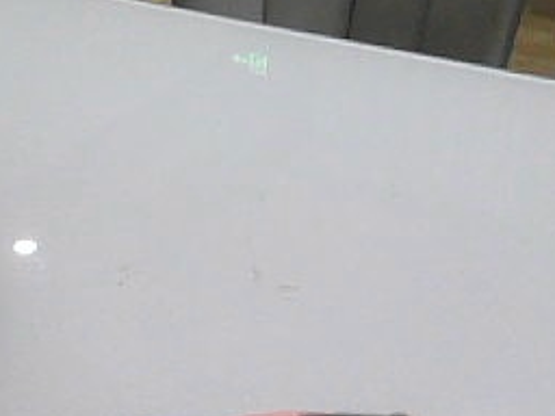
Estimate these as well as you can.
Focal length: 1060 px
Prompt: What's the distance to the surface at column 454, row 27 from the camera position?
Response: 48.3 inches

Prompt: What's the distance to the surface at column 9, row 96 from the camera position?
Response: 31.0 inches

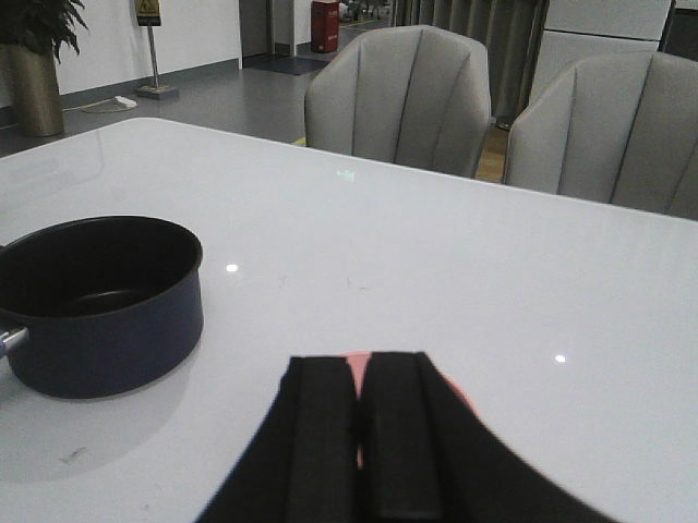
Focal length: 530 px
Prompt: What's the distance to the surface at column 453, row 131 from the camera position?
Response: 47.2 inches

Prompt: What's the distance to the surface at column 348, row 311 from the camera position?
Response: 21.0 inches

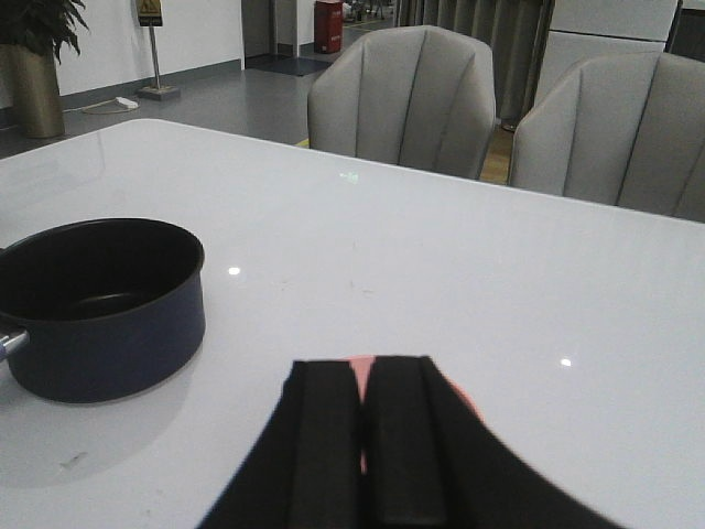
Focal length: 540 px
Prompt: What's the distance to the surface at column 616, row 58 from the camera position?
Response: 42.9 inches

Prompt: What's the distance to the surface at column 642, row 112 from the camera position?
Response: 42.5 inches

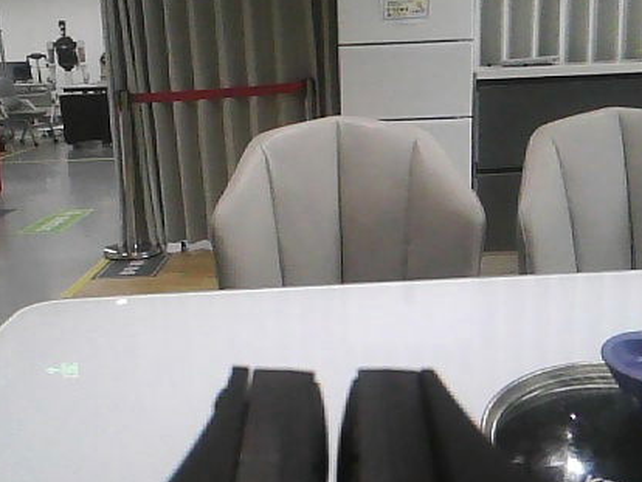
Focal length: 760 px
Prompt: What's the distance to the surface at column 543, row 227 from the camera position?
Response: 48.7 inches

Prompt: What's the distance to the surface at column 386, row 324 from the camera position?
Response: 31.1 inches

